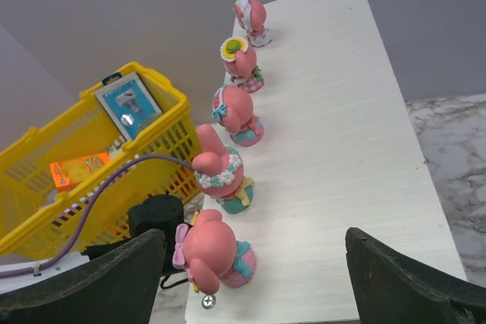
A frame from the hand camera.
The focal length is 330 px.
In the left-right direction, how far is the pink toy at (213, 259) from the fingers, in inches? Approximately 1 inch left.
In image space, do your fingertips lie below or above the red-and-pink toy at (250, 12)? In the photo, the fingertips are below the red-and-pink toy at (250, 12).
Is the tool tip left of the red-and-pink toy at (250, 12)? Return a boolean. False
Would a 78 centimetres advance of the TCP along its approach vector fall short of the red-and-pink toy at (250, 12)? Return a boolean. False
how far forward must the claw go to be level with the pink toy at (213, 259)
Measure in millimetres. Around 23 millimetres forward.
